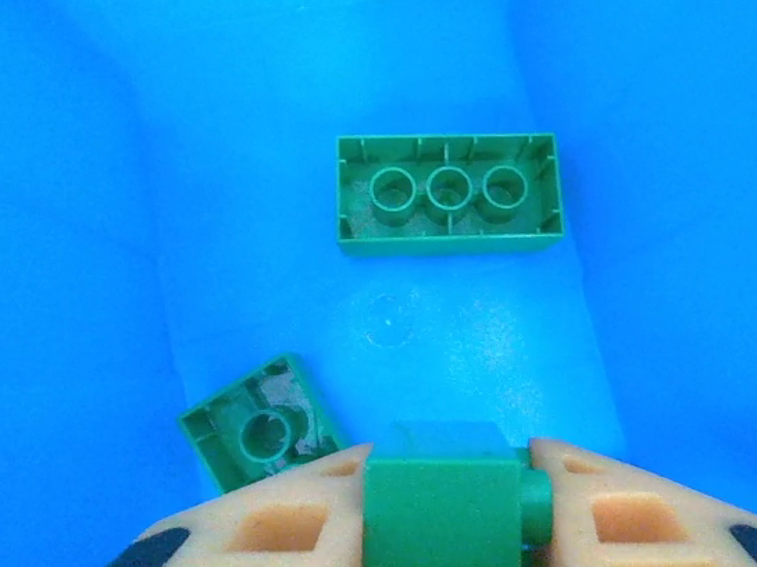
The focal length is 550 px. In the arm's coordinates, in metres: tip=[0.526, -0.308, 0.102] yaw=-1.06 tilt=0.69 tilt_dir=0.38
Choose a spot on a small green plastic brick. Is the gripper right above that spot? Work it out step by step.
Small green plastic brick: pixel (417, 193)
Where the gripper would land: (454, 472)
Offset right in the image ≈ -0.006 m
Offset up in the image ≈ 0.070 m
Image right, in the arm's axes = (cos(yaw), sin(yaw)) = (cos(-1.06), sin(-1.06)) = (0.489, -0.872)
Image up, in the arm's axes = (-sin(yaw), cos(yaw)) = (0.872, 0.489)
Move = offset right × image right + offset up × image up = -0.006 × (0.489, -0.872) + 0.070 × (0.872, 0.489) = (0.058, 0.039) m
Target = tip + move = (0.526, -0.308) + (0.058, 0.039) = (0.584, -0.269) m
Distance to move = √(0.058² + 0.039²) = 0.070 m
Lined up (within 0.02 m)? 0.070 ≥ 0.02, so no
